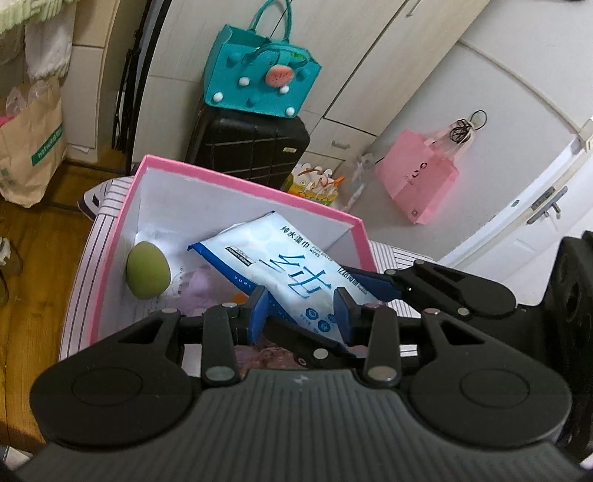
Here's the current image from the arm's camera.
### Next: depth of the pink bag seen at (418, 185) minus depth of the spot at pixel (81, 203). I need it in centimeters. No need to be exact. Digits only.
65

### The spot at pixel (206, 25) — depth, in centimeters? No need to be exact. Digits only.
59

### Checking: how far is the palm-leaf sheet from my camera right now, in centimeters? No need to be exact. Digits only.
palm-leaf sheet not visible

### At which pixel can you see a teal felt bag, and how far away, in centimeters?
(259, 81), 65 cm

### Estimate depth: the black suitcase. I need it in centimeters. No need to be exact. Digits only.
77

